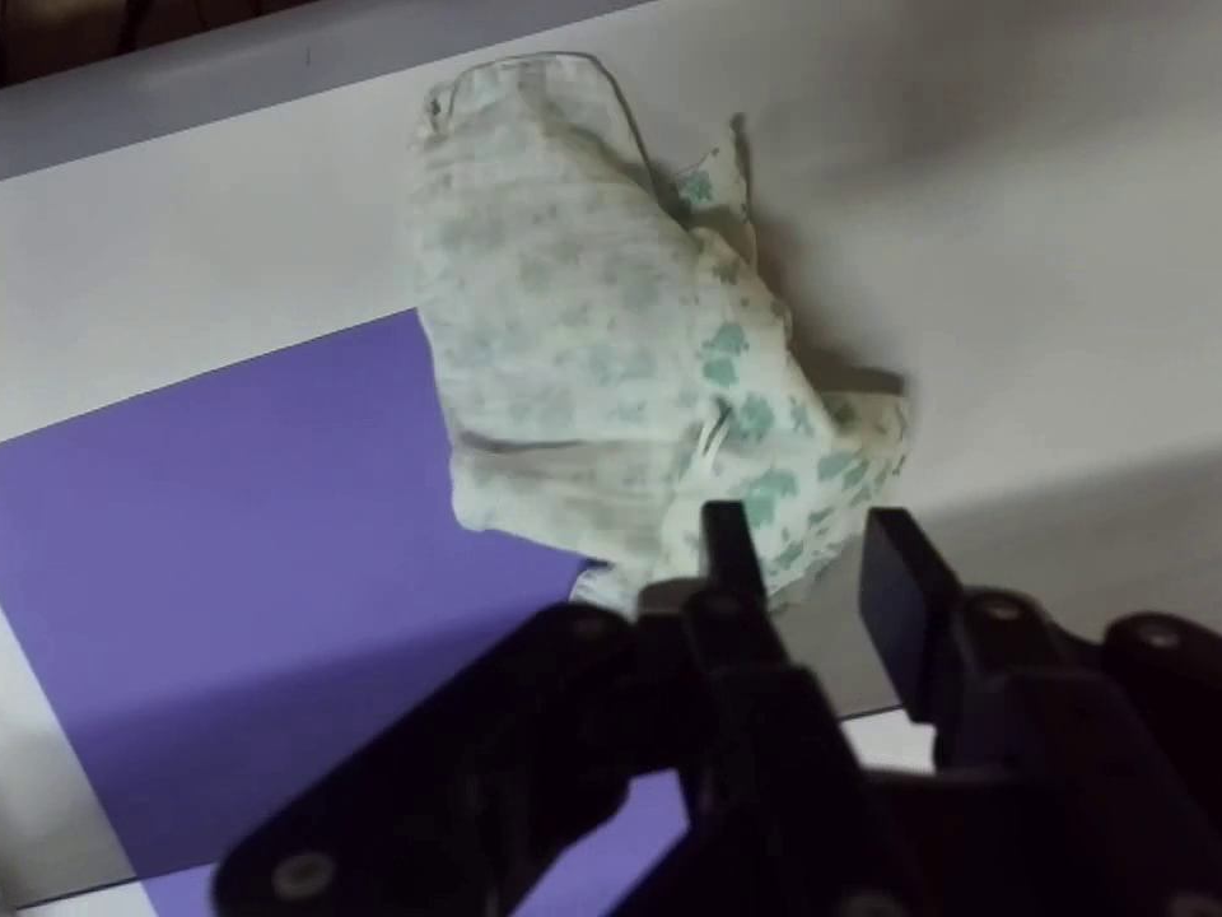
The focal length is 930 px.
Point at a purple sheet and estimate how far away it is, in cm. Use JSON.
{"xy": [231, 549], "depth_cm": 40.0}
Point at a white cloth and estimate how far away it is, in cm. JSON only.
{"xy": [587, 306], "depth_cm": 36.7}
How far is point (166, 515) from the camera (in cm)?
39.6
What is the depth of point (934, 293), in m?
0.390
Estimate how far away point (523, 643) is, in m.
0.117
